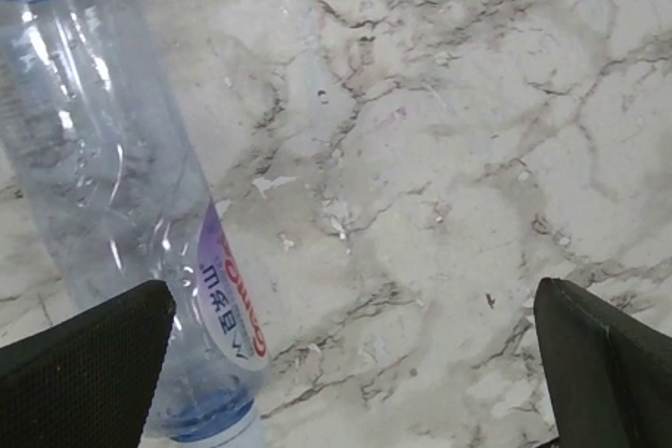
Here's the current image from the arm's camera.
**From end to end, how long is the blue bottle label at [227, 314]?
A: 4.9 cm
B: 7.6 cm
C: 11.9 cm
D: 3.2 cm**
A

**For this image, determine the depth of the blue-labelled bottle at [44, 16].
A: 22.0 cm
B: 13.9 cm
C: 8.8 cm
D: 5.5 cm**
A

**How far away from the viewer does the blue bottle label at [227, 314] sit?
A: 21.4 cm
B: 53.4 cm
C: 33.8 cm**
A

